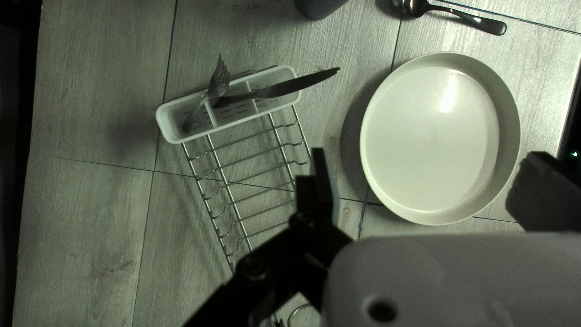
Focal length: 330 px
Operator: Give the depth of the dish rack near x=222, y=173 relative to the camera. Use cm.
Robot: About 45 cm
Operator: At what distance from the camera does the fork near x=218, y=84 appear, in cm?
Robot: About 32 cm
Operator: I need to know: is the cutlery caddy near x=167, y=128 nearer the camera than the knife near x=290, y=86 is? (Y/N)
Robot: N
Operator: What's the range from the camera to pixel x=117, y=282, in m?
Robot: About 0.46 m
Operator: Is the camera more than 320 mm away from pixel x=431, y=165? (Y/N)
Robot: Y
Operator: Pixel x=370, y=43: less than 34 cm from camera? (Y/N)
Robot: N
